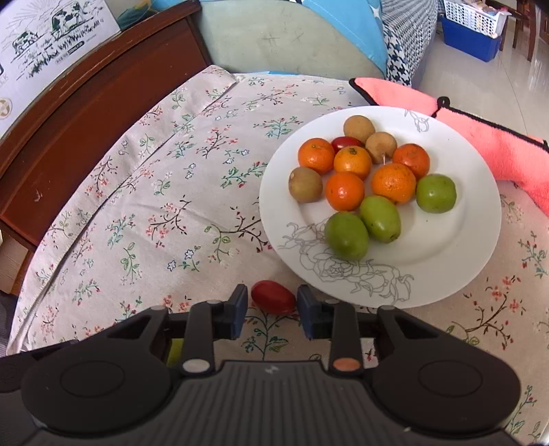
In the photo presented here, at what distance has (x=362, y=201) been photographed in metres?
0.168

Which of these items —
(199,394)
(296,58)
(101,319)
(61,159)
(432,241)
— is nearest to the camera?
(199,394)

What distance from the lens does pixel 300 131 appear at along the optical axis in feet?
0.787

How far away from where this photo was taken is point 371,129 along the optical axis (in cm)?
20.2

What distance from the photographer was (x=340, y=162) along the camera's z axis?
189 mm

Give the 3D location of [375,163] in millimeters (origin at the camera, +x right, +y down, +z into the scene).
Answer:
(87, -56, 196)

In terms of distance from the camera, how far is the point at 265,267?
187 millimetres

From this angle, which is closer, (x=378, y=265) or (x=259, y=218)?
(x=378, y=265)

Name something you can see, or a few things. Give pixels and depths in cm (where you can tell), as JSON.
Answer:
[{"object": "dark wooden cabinet", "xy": [85, 113], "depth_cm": 25.7}, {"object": "white plate", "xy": [446, 274], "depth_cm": 13.4}, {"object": "pink towel", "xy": [497, 144]}, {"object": "red cherry tomato", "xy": [274, 301], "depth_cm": 15.5}]

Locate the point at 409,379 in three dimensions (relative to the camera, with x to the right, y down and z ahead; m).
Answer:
(0.033, 0.036, 0.047)

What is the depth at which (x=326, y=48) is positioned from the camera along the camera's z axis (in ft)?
0.953

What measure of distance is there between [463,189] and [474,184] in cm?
1.2

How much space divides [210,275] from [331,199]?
10.9 cm

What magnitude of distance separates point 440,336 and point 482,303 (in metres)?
0.119

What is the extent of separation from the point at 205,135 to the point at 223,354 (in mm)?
260

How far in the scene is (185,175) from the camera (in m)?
0.270

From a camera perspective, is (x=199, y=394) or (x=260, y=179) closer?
(x=199, y=394)

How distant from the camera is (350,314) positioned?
0.085 meters
